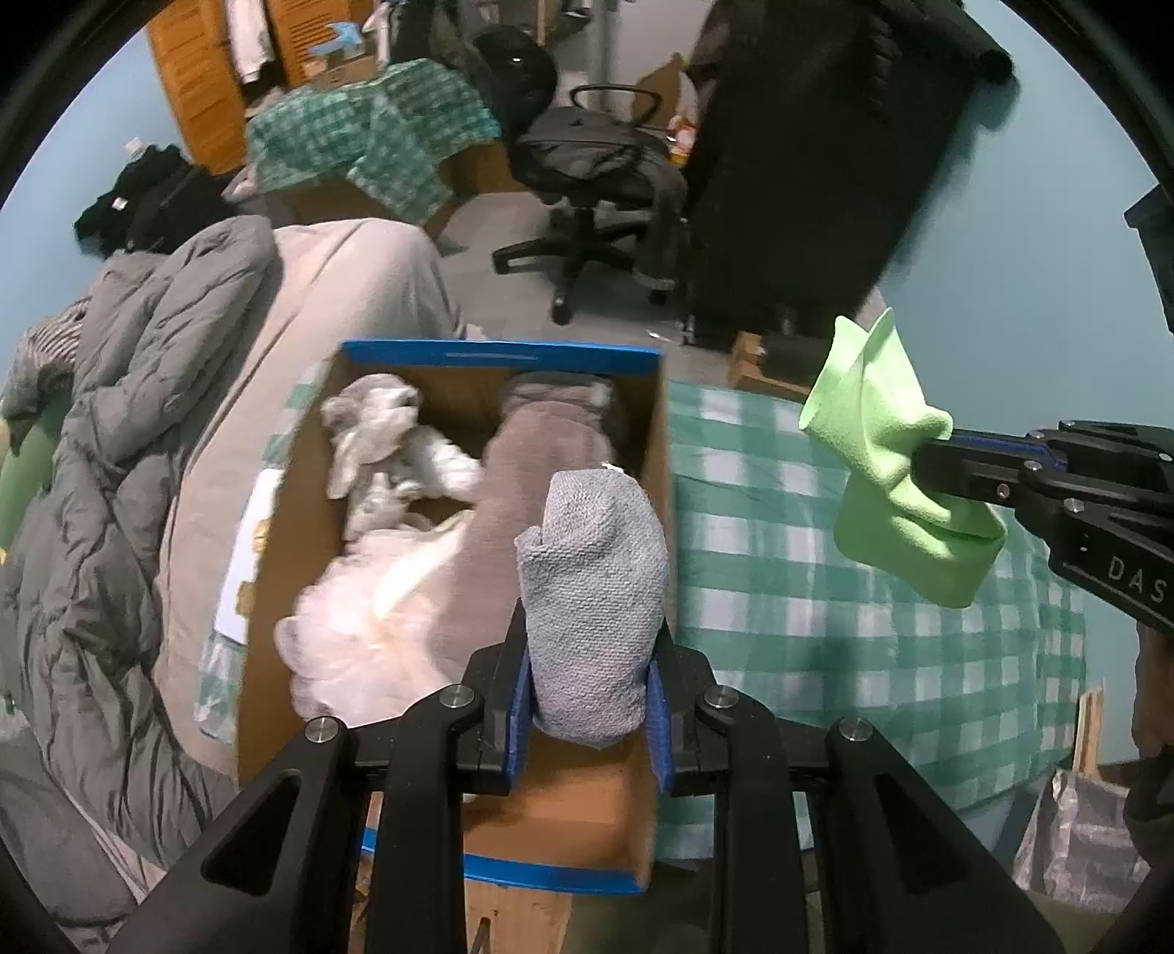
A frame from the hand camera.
**Cutting the print down the middle and keeping only the right piece, would you still have most of the light green cloth near (x=866, y=409)?**
Yes

**Say someone nudges the light green cloth near (x=866, y=409) straight toward the middle of the picture. Would it slide right or left?**
Left

